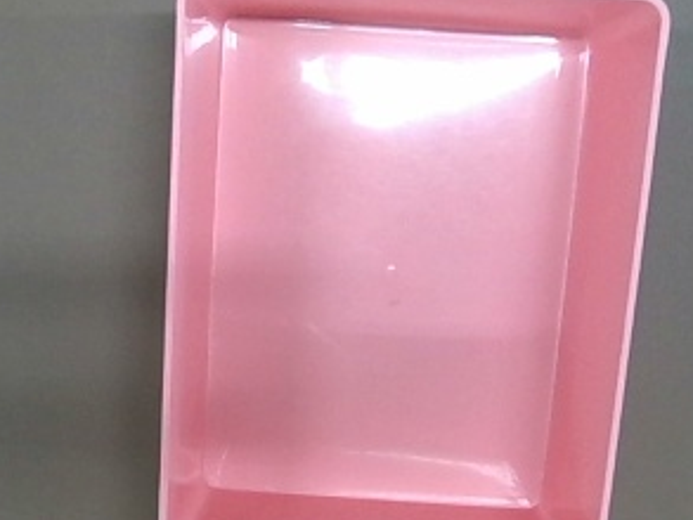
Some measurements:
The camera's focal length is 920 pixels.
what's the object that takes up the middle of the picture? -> a pink plastic bin
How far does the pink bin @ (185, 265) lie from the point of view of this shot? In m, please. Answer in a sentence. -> From the lens, the pink bin @ (185, 265) is about 0.50 m away.
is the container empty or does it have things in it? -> the container is empty.
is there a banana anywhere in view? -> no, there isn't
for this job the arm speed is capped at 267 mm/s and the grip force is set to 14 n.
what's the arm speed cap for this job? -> the arm speed is capped at 267 mm/s.
